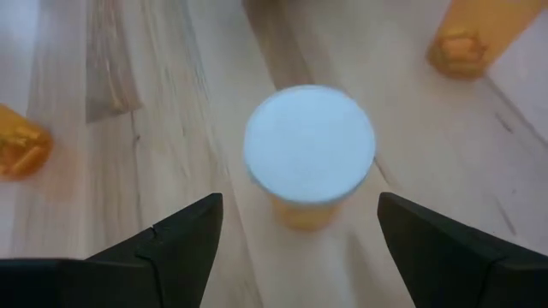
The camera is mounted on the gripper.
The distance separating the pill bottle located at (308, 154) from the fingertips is 25mm.
